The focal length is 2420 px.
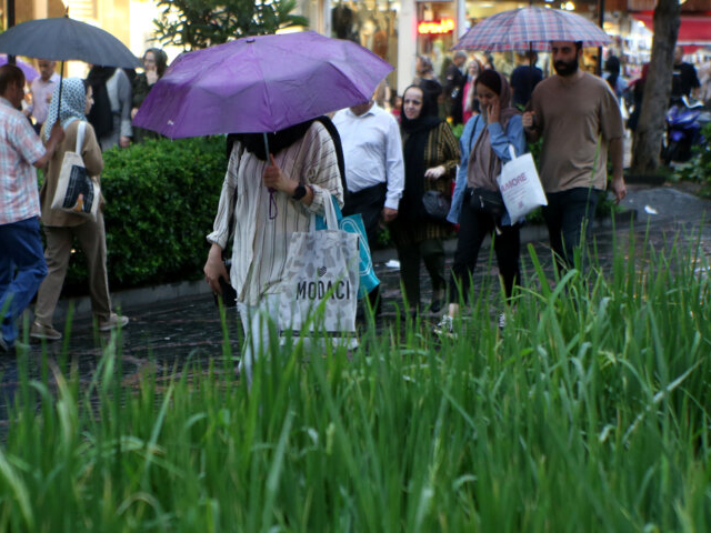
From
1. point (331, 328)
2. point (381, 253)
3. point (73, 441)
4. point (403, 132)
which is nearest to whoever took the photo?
point (73, 441)

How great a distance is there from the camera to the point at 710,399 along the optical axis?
7.53 m

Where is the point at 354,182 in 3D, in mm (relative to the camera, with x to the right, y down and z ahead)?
(-4, -569, 16424)

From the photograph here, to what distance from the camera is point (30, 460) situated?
5508 millimetres

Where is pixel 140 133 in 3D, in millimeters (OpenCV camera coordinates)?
(-2423, -1496, 27307)

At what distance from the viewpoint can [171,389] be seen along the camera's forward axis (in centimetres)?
641

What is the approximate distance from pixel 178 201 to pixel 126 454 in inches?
553

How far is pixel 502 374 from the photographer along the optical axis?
670cm

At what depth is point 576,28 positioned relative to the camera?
17.0 meters

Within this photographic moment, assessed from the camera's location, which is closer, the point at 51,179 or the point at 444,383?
the point at 444,383

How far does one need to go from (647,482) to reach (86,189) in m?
10.6

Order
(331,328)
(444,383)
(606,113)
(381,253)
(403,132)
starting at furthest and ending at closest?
(381,253) > (403,132) > (606,113) > (331,328) > (444,383)

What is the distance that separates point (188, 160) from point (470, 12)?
28065mm

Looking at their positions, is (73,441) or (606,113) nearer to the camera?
(73,441)

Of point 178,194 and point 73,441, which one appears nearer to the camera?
point 73,441

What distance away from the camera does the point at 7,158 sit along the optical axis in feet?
48.9

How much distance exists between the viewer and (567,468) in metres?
5.40

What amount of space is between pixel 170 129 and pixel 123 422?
12.5ft

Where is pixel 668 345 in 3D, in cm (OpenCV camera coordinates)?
(99, 25, 764)

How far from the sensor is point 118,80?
88.8ft

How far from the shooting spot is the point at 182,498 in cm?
510

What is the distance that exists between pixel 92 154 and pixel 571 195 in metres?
3.29

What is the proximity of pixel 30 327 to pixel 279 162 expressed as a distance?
21.5 ft
